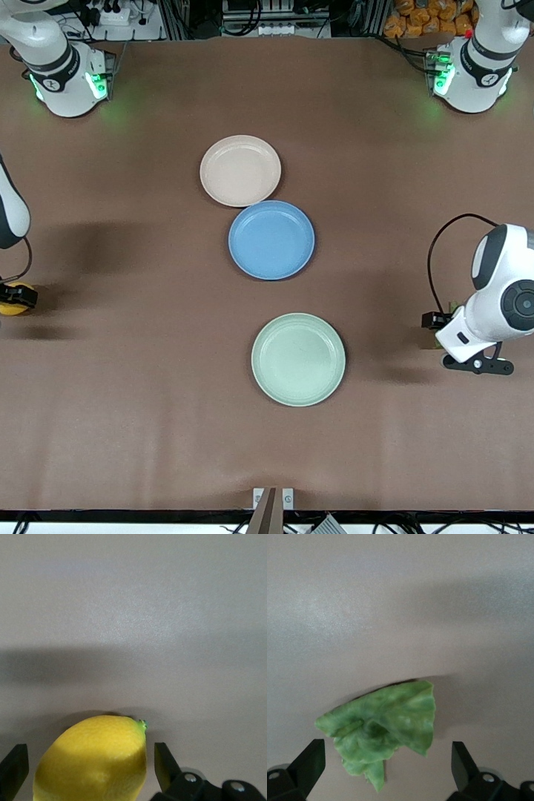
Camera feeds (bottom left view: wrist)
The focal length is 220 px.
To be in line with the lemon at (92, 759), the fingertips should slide 0.2 cm to the right.
